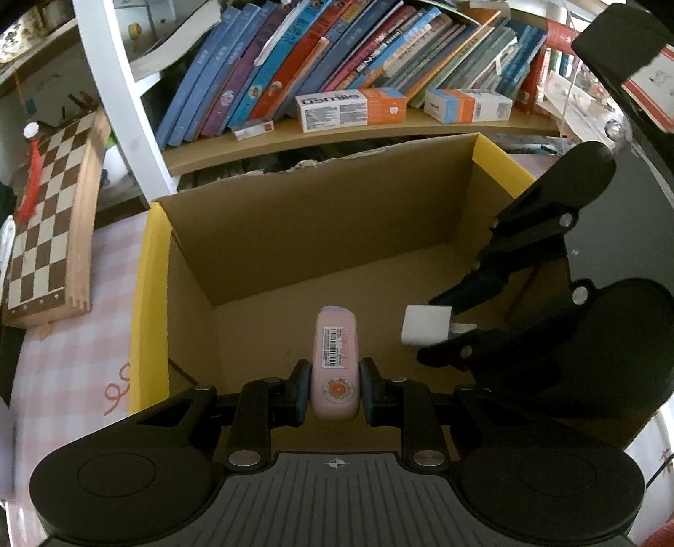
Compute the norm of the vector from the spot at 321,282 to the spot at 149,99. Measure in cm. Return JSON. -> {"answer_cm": 37}
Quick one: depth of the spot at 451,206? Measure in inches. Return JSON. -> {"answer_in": 10}
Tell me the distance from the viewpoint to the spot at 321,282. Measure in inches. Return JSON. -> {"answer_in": 11}
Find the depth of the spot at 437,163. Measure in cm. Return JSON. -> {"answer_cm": 21}
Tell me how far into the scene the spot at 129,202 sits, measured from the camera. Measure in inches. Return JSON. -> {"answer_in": 16}
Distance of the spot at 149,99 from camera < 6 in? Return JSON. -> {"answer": false}
